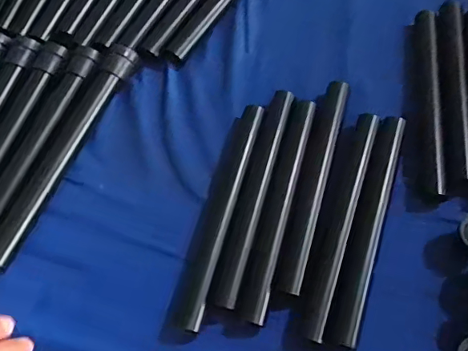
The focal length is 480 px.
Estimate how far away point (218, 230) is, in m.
0.439
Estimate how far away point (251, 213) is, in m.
0.445
